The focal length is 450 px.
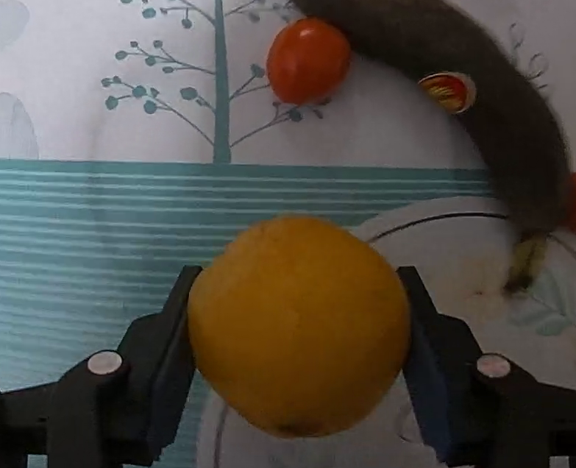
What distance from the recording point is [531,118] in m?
0.145

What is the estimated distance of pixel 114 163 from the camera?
0.497ft

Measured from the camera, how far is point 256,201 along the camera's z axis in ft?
0.517

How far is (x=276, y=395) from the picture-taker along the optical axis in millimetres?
80

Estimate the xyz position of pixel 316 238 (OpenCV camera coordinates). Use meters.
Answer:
(0.006, 0.001, 0.092)

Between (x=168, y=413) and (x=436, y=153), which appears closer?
(x=168, y=413)

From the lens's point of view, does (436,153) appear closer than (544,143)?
No

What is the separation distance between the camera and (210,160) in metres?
0.156

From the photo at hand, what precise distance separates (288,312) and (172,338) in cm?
2.5

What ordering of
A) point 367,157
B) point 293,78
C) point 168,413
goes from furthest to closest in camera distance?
point 367,157
point 293,78
point 168,413

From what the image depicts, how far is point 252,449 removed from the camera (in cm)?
15.3

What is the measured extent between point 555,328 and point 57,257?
0.203m

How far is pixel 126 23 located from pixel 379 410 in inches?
6.94

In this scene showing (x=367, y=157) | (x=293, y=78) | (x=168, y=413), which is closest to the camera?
(x=168, y=413)

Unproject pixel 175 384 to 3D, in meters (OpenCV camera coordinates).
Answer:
(-0.022, 0.030, 0.084)

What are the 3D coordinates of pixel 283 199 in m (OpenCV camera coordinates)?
(-0.002, -0.012, 0.159)

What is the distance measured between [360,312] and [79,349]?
0.111 metres

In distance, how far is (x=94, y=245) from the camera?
149mm

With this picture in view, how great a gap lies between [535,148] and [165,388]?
144mm

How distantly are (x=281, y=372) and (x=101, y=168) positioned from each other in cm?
10.7

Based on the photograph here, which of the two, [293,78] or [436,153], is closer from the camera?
[293,78]

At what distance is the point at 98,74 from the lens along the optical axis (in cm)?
15.2

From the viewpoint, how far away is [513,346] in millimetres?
169
